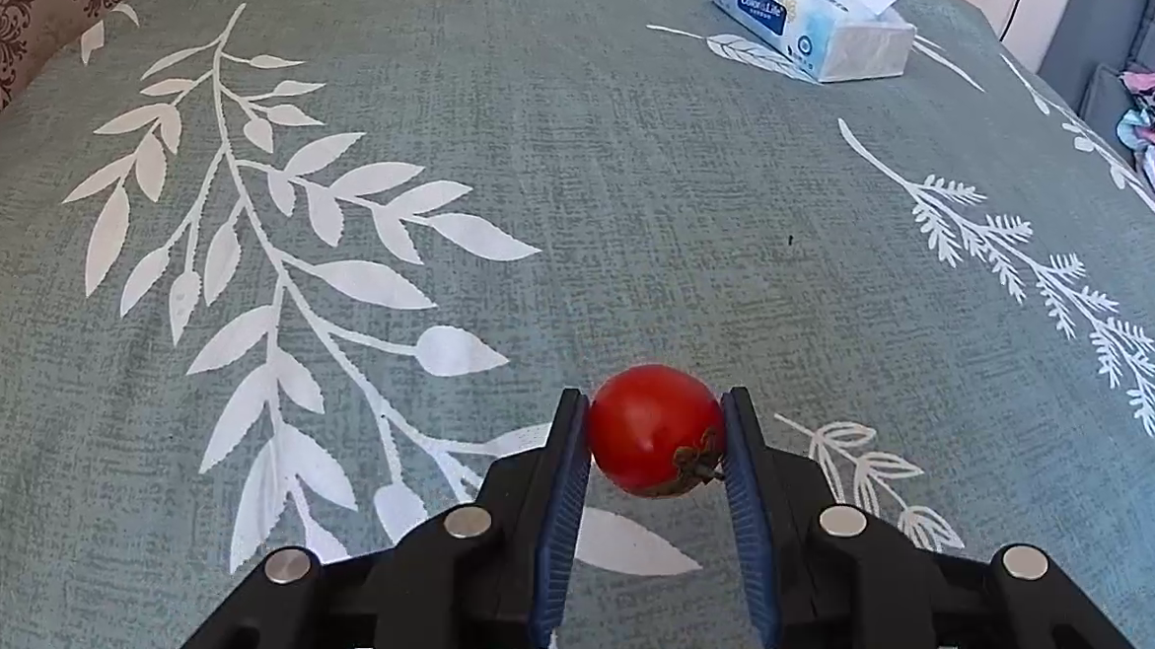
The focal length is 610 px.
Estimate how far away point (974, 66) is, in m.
0.460
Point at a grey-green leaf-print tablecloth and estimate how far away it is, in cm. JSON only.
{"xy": [366, 193], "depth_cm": 22.0}
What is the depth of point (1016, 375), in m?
0.220
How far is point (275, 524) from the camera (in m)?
0.128
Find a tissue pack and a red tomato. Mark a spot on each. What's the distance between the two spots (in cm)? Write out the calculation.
Tissue pack: at (810, 11), depth ≈ 34.1 cm
Red tomato: at (652, 427), depth ≈ 10.9 cm
Gap across the image ≈ 20.3 cm
Depth gap = 34.1 − 10.9 = 23.2 cm
Total distance = √(gap across the image² + depth gap²) = √(20.3² + 23.2²) = 30.8 cm
